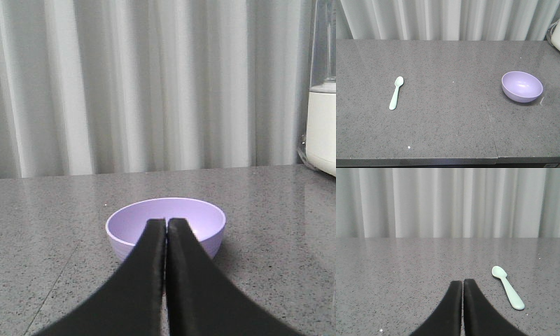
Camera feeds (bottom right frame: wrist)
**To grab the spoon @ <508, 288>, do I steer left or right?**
right

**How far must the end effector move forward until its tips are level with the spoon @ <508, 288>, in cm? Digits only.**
23.3

